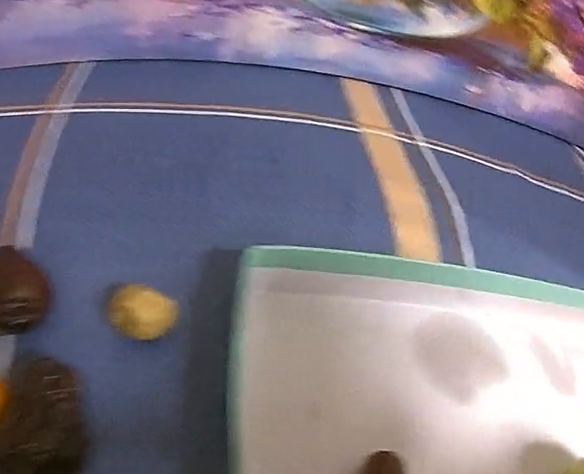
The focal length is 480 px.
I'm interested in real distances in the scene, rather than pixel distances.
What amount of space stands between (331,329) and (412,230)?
0.083m

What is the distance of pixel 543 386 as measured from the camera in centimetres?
22.9

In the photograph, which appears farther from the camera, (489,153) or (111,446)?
(489,153)

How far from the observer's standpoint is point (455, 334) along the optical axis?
0.768 feet

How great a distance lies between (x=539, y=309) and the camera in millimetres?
250

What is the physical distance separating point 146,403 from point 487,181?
27.0cm

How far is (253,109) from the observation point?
1.023ft

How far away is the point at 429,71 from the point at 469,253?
18.1 centimetres

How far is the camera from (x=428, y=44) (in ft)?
1.170

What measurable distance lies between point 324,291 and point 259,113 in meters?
0.143

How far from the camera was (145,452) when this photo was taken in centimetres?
16.6

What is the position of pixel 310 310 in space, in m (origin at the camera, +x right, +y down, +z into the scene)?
(0.009, 0.034, 0.221)

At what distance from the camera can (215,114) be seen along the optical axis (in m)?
0.300

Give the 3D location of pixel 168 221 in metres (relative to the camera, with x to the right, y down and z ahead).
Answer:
(-0.061, -0.009, 0.236)

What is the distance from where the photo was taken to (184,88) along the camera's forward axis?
31.6 centimetres

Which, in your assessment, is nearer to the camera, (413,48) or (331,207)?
(331,207)

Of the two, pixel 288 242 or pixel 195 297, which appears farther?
pixel 288 242

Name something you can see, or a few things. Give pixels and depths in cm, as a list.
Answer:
- rough dark fruit [41,429]: 13.9 cm
- dark avocado [13,300]: 17.1 cm
- pale small fruit [141,313]: 18.5 cm
